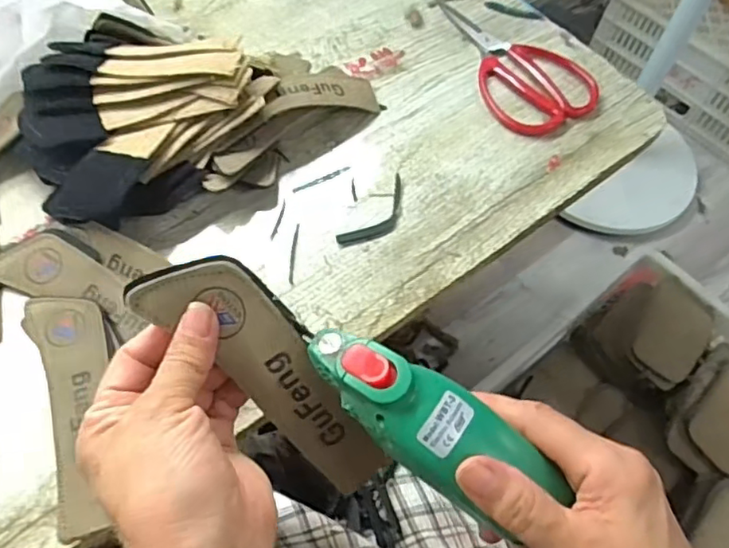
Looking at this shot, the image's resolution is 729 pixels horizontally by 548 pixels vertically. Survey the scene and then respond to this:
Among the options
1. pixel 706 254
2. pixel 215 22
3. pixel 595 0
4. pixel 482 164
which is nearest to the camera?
pixel 482 164

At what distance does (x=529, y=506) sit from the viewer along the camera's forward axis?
0.238 metres

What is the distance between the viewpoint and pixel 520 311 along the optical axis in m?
1.036

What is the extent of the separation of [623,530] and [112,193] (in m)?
0.360

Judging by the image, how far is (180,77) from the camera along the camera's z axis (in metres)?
0.446

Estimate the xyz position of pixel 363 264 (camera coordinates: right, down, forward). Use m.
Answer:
(-0.001, -0.007, 0.444)

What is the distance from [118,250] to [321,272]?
0.143 metres

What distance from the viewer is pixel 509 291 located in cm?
107.8

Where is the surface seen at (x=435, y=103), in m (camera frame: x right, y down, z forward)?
(0.063, -0.152, 0.538)

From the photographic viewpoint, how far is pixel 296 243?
450mm

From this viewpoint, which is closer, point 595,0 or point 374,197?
point 374,197

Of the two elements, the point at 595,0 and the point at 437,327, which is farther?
the point at 595,0

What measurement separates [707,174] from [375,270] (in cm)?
115.5

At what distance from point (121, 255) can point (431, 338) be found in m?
0.663

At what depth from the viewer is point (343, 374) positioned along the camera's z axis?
25.9cm

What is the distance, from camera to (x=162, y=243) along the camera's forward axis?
44.4 cm

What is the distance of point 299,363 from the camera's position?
11.28 inches

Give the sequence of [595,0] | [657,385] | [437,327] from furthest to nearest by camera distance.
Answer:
1. [595,0]
2. [437,327]
3. [657,385]

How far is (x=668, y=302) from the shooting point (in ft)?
2.652

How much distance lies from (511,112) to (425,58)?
0.328 feet

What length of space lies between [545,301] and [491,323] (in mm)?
107

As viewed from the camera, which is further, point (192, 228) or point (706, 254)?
point (706, 254)

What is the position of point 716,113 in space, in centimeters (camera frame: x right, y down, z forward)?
(71.5, -32.5, 122.8)
